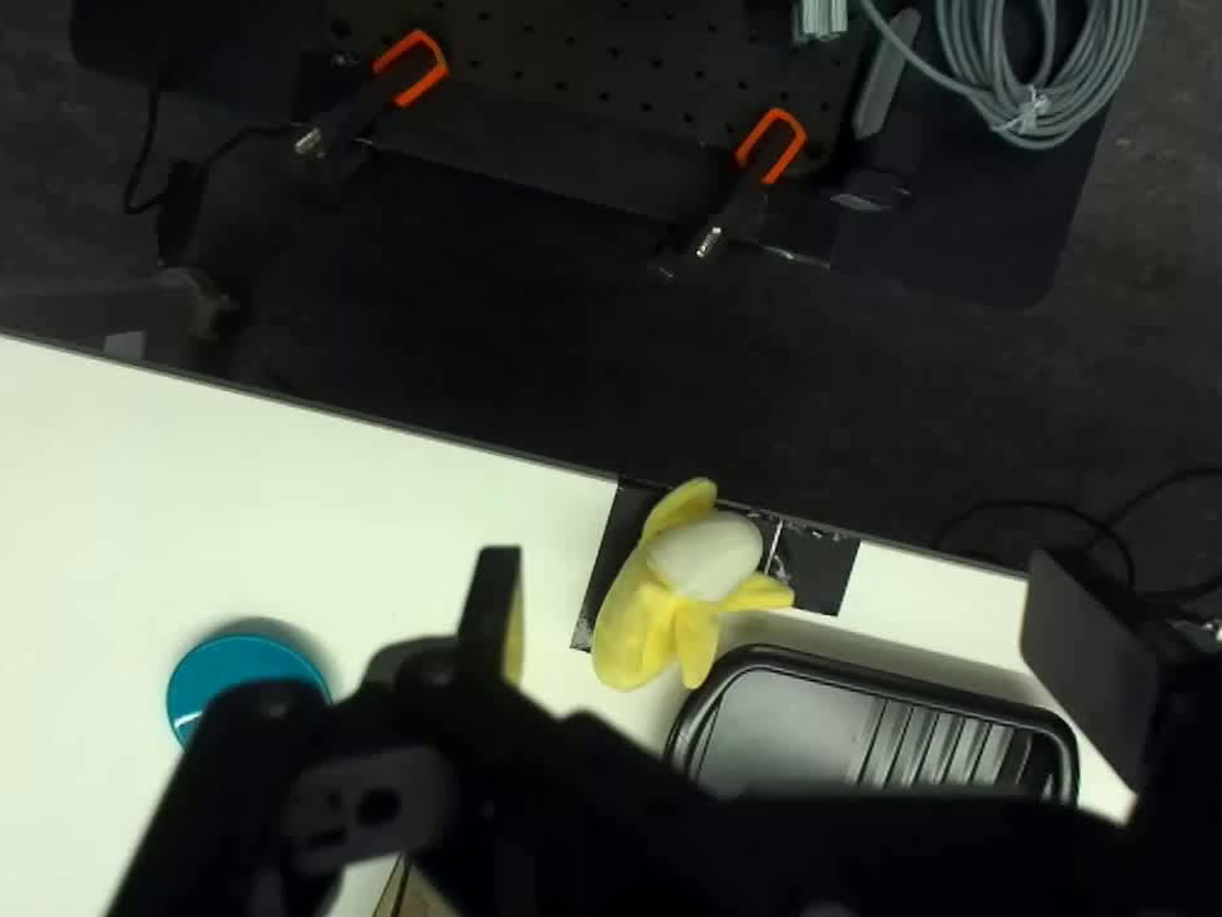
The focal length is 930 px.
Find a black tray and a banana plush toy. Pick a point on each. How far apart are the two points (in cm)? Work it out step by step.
Black tray: pixel (789, 726), depth: about 57.6 cm
Banana plush toy: pixel (643, 624), depth: about 49.5 cm
Gap in the image plane: about 12.2 cm
Depth gap = 57.6 - 49.5 = 8.1 cm
Total distance = sqrt(gap in the image plane^2 + depth gap^2) = sqrt(12.2^2 + 8.1^2) = 14.6 cm
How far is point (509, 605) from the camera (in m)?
0.135
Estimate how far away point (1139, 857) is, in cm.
7.6
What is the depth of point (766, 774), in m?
0.584
